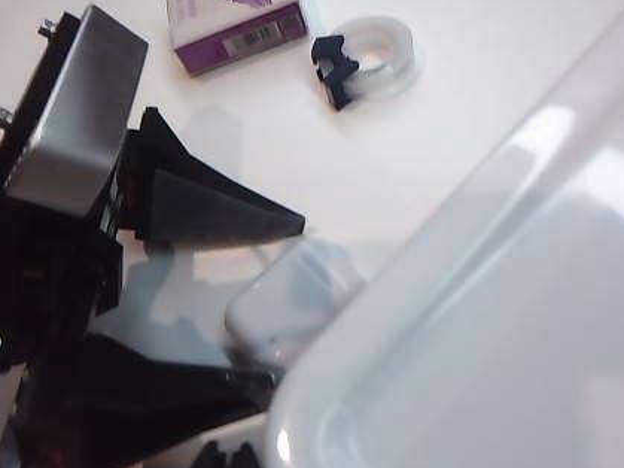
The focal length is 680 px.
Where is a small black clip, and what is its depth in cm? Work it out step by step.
Pixel: (326, 46)
Endpoints: (319, 79), (355, 61)
Size in the image = √((355 - 319)² + (79 - 61)²) = 40 px
Real size ≈ 2.1 cm
Depth = focal length × real size / size in the image = 680 × 2.1 / 40 = 35.7 cm
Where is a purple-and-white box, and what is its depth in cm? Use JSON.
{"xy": [234, 12], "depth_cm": 37.1}
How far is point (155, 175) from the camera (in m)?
0.287
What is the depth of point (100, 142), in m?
0.182
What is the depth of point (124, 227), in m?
0.313
